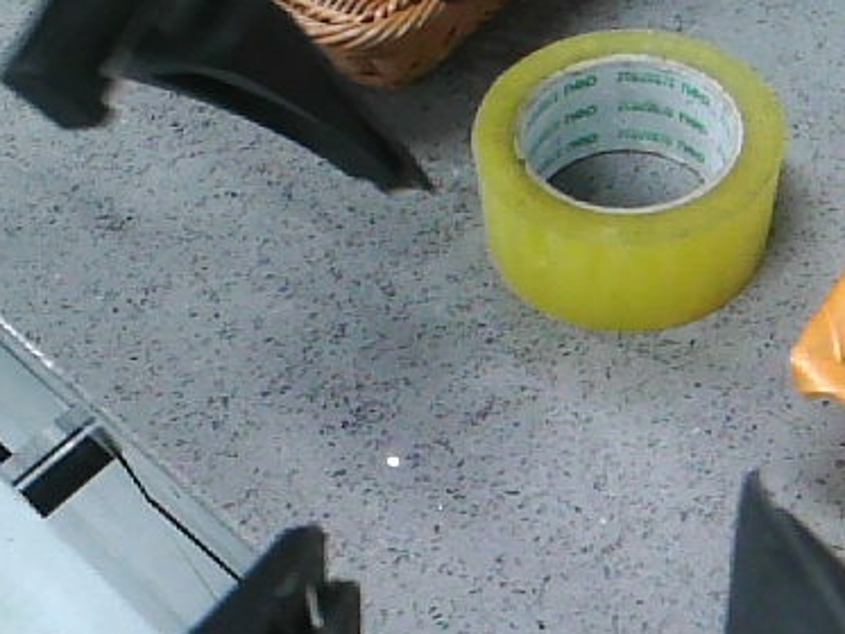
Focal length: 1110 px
Operator: which way to nudge the arm for the tape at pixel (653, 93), left or right
Robot: Right!
Operator: How far does the hand need to go straight ahead to be even with the tape?
Robot: That'd be 33.6cm.
